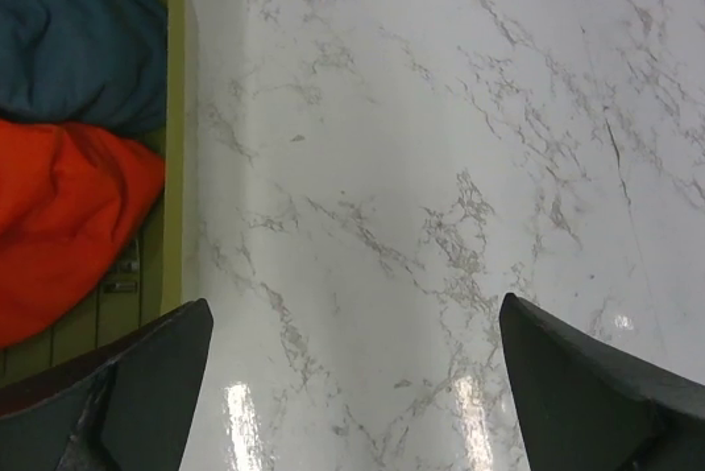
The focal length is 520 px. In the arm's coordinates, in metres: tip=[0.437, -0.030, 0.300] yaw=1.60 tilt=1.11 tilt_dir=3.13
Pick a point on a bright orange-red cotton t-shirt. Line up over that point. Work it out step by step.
Bright orange-red cotton t-shirt: pixel (36, 206)
Where the gripper would land: (327, 341)
Error right in the image: about -0.194 m
Error up in the image: about 0.084 m
Image right, in the arm's axes = (cos(yaw), sin(yaw)) = (cos(1.60), sin(1.60)) = (-0.029, 1.000)
Image up, in the arm's axes = (-sin(yaw), cos(yaw)) = (-1.000, -0.029)
Move = error right * image right + error up * image up = -0.194 * (-0.029, 1.000) + 0.084 * (-1.000, -0.029) = (-0.078, -0.196) m
New position = tip + move = (0.437, -0.030) + (-0.078, -0.196) = (0.359, -0.226) m
Length of the move = sqrt((-0.078)^2 + (-0.196)^2) = 0.211 m
Lined up before moving (within 0.02 m)? 0.211 >= 0.02, so no
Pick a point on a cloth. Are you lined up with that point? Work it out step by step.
Cloth: pixel (48, 32)
Where the gripper would land: (327, 341)
Error right in the image: about -0.198 m
Error up in the image: about 0.206 m
Image right, in the arm's axes = (cos(yaw), sin(yaw)) = (cos(1.60), sin(1.60)) = (-0.029, 1.000)
Image up, in the arm's axes = (-sin(yaw), cos(yaw)) = (-1.000, -0.029)
Move = error right * image right + error up * image up = -0.198 * (-0.029, 1.000) + 0.206 * (-1.000, -0.029) = (-0.200, -0.204) m
New position = tip + move = (0.437, -0.030) + (-0.200, -0.204) = (0.237, -0.234) m
Length of the move = sqrt((-0.200)^2 + (-0.204)^2) = 0.286 m
Lined up (within 0.02 m)? 0.286 >= 0.02, so no
